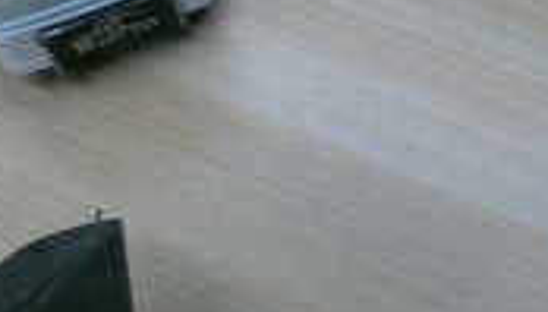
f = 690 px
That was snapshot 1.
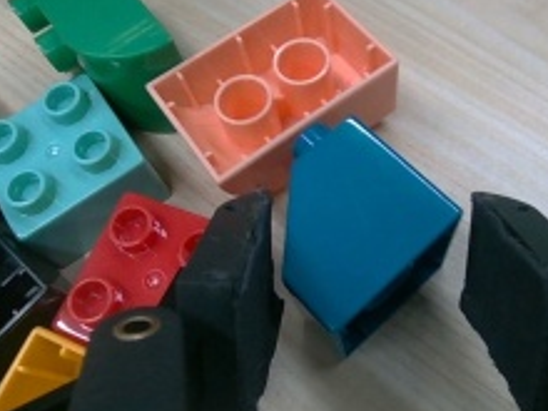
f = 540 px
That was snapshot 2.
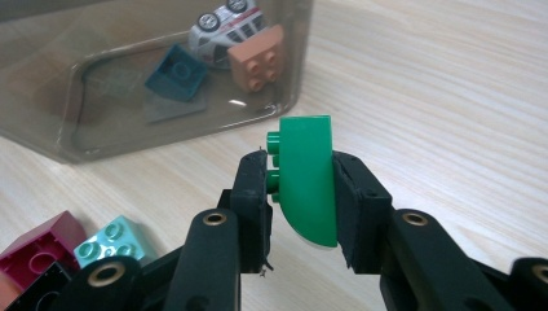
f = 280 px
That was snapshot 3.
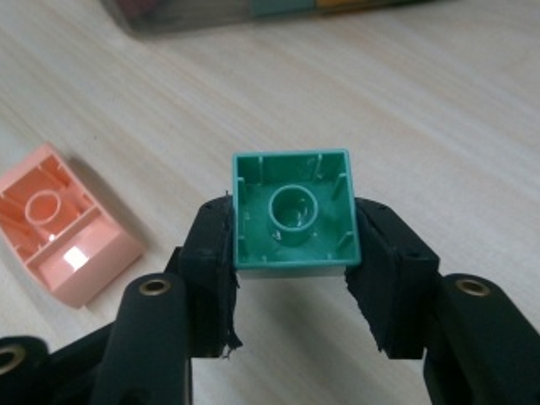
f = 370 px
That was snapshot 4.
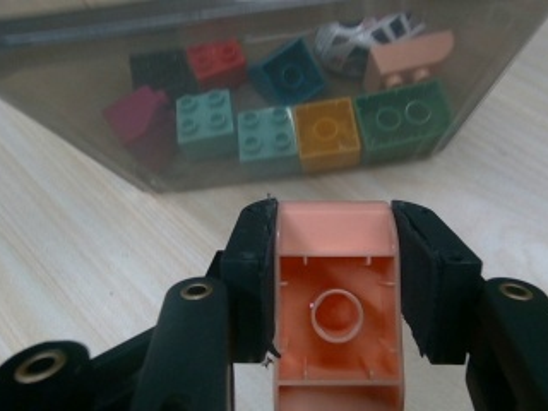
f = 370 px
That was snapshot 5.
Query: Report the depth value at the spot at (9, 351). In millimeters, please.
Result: Looks like 201 millimeters.
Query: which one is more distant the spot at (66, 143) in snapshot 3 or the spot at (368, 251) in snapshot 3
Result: That would be the spot at (66, 143) in snapshot 3.
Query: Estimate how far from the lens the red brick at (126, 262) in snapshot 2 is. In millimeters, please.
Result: 115 millimeters or so.
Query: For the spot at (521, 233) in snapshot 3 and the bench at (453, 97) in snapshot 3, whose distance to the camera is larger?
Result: The bench at (453, 97) in snapshot 3 is more distant.
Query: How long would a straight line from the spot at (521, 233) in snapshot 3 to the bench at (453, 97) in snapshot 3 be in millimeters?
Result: That's roughly 105 millimeters.
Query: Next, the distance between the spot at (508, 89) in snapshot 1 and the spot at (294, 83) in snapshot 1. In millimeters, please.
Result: My estimate is 37 millimeters.
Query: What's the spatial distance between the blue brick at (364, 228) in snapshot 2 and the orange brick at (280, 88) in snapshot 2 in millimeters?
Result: 50 millimeters
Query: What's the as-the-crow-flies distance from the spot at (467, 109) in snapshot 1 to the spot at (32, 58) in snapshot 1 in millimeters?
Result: Approximately 73 millimeters.
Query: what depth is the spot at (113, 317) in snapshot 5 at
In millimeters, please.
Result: I'd estimate 200 millimeters.
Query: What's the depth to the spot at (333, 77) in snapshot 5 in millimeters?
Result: The spot at (333, 77) in snapshot 5 sits about 133 millimeters away.
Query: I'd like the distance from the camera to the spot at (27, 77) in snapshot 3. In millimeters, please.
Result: About 226 millimeters from the camera.
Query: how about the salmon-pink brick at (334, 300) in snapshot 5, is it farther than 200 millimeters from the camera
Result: no
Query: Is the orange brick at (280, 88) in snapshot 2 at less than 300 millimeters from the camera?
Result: yes
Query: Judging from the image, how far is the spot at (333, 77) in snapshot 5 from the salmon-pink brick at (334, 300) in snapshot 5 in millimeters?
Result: 82 millimeters or so.
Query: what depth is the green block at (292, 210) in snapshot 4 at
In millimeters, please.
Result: About 108 millimeters.
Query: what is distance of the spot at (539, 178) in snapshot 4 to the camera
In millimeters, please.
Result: Close to 146 millimeters.
